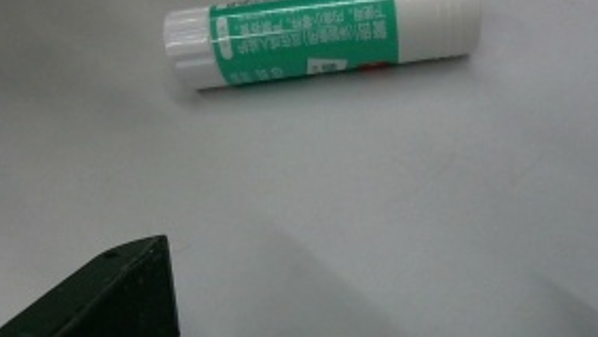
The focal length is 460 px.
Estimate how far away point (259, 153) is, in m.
0.144
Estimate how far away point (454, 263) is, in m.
0.120
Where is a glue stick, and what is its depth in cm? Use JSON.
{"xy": [403, 20], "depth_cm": 13.8}
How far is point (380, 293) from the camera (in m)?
0.118
